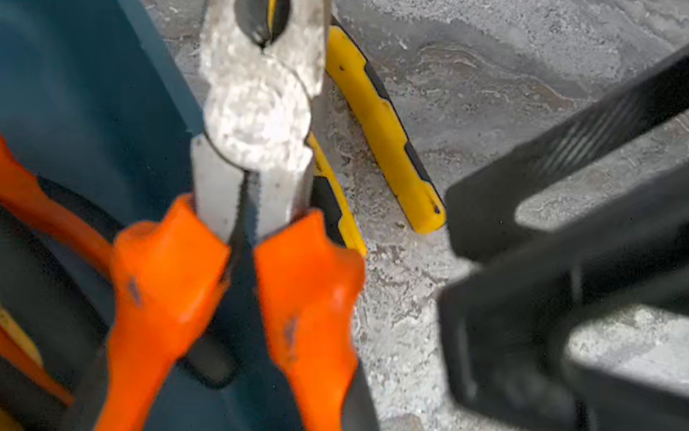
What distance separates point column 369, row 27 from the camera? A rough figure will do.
0.25 m
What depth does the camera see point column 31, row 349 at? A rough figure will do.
0.14 m
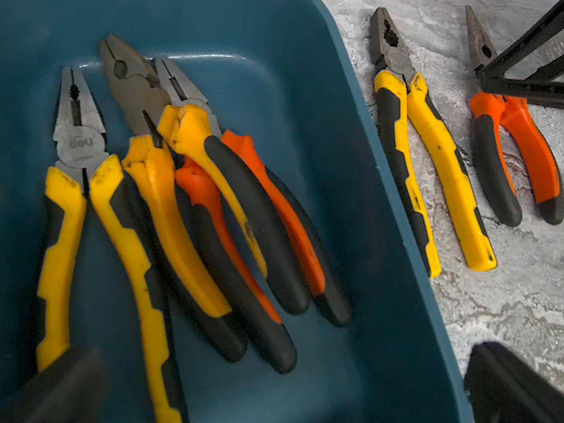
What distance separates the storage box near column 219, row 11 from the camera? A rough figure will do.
0.21 m
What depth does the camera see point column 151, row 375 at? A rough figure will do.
0.17 m
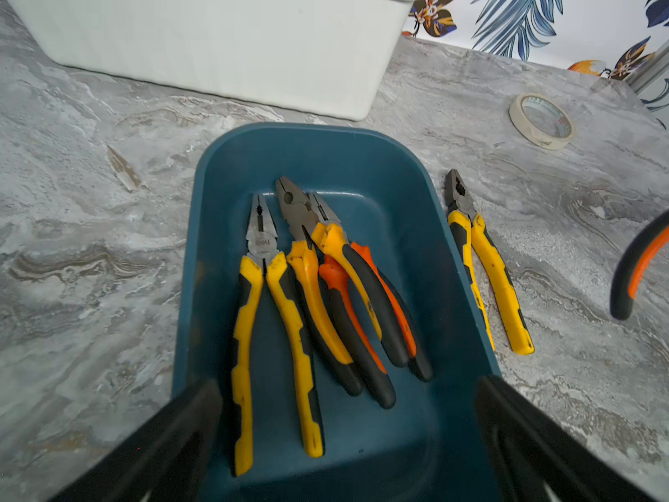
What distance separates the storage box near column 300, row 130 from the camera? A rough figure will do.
0.21 m
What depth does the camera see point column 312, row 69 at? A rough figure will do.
0.25 m
